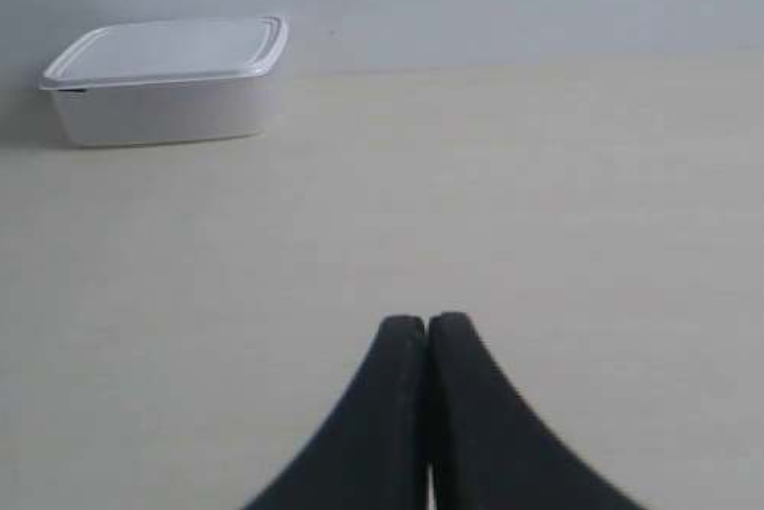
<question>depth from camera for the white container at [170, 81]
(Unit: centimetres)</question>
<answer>About 59.4 cm.</answer>
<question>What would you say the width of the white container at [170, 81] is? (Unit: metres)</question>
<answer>About 0.178 m.</answer>
